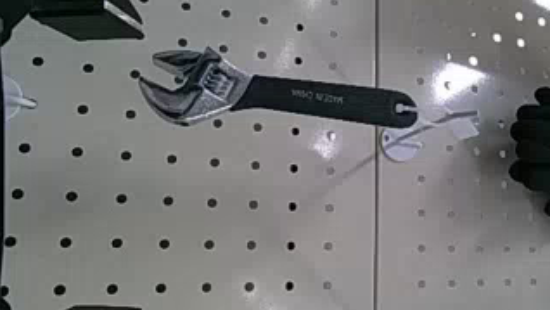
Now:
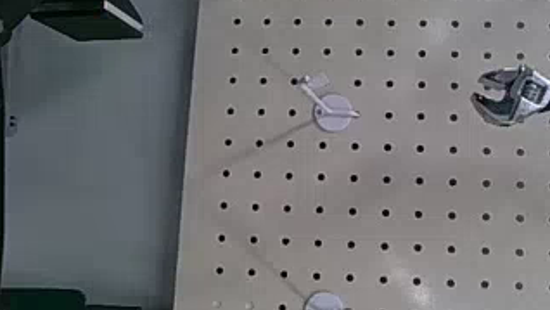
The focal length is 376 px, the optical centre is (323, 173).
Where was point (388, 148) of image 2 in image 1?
[77, 152]
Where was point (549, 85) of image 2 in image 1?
[242, 78]
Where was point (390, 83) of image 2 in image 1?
[88, 68]
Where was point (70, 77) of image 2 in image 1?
out of view
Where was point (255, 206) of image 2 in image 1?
out of view
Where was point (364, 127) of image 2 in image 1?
[41, 122]
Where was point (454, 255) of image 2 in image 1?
[163, 296]
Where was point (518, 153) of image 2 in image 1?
[252, 166]
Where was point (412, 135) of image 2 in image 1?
[115, 138]
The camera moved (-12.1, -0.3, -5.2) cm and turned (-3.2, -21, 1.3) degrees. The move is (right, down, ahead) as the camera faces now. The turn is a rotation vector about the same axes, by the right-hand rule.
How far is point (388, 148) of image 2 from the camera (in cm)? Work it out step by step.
Match in image 1: (77, 152)
Lens distortion: small
Without the rotation = (77, 152) rotated by (3.2, 21, -1.3) degrees = (241, 139)
Shift in x = 241 − 388 = -147 px
Pixels from centre = 241 − 323 = -82 px
Depth = (focal length × move right − pixels from centre × move ahead) / shift = (376 × (-12.1) − (-82) × (-5.2)) / (-147) = (-4549.6 − 426.4) / (-147) = -4976 / (-147) = 33.9 cm
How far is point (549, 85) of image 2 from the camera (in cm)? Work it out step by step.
Match in image 1: (242, 78)
Lens distortion: small
Without the rotation = (242, 78) rotated by (3.2, 21, -1.3) degrees = (379, 57)
Shift in x = 379 − 549 = -170 px
Pixels from centre = 379 − 323 = 56 px
Depth = (focal length × move right − pixels from centre × move ahead) / shift = (376 × (-12.1) − 56 × (-5.2)) / (-170) = (-4549.6 − (-291.2)) / (-170) = -4258.4 / (-170) = 25.0 cm
